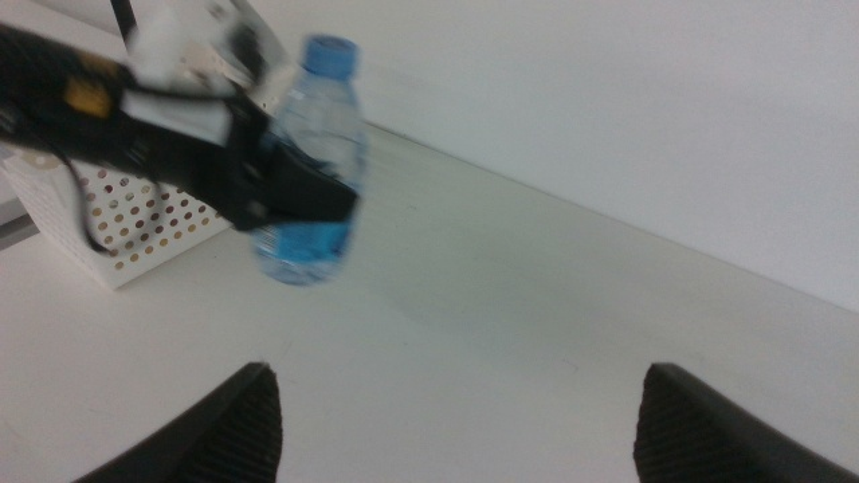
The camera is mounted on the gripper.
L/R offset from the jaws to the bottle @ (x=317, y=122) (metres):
0.070 to the left
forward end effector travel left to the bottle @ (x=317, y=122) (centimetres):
23.6
